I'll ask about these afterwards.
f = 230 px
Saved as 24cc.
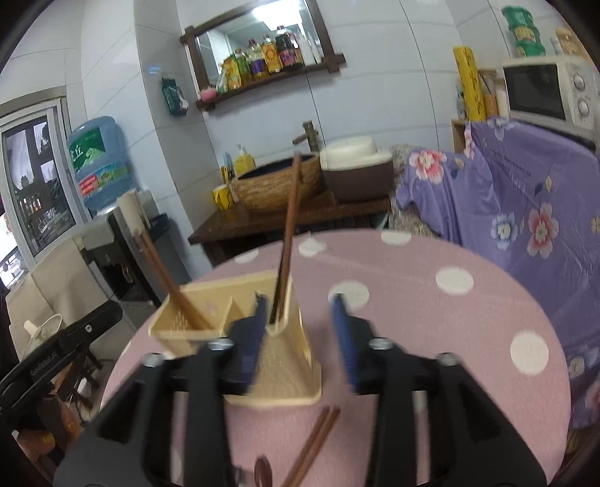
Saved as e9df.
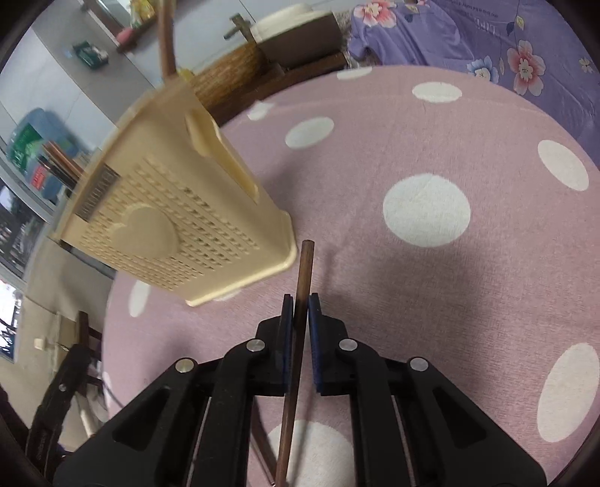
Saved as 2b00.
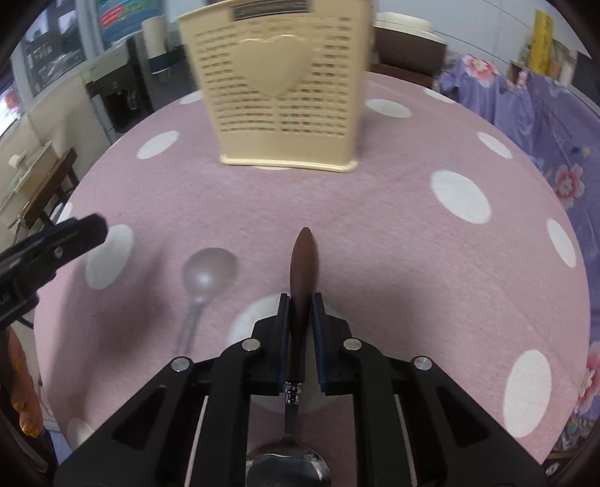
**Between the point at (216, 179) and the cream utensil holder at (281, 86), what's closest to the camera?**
The cream utensil holder at (281, 86) is in front.

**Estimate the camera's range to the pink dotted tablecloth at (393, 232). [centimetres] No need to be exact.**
About 16 cm from the camera.

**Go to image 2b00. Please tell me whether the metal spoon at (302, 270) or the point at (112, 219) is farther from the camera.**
I think the point at (112, 219).

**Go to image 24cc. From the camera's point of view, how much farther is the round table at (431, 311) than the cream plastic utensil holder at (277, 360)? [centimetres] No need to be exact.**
About 12 cm further away.

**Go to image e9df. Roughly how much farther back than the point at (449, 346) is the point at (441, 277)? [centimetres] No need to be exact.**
2 cm.

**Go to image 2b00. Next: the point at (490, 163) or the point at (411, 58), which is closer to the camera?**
The point at (490, 163), by the look of it.

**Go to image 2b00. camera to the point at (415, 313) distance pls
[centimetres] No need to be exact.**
Roughly 12 cm.

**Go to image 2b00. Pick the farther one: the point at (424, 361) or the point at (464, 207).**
My answer is the point at (464, 207).

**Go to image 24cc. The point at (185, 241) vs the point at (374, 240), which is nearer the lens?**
The nearer one is the point at (374, 240).

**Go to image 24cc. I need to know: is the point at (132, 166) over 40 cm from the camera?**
Yes

